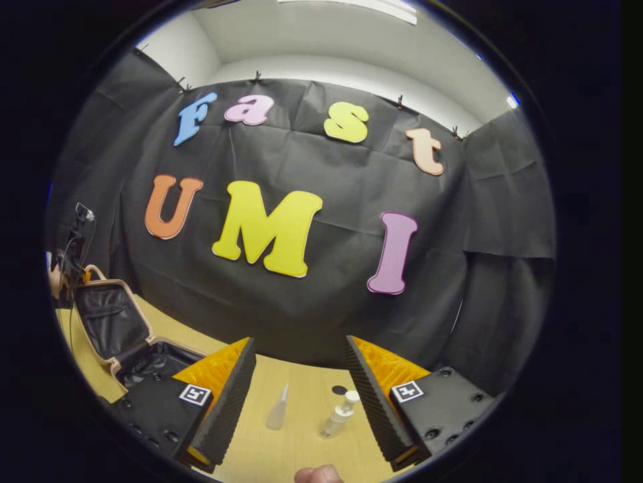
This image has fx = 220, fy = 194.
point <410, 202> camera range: 32.2 inches
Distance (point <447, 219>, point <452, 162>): 12.6 inches
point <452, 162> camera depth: 33.6 inches
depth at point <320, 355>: 31.0 inches
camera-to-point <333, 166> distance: 31.5 inches
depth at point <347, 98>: 32.6 inches
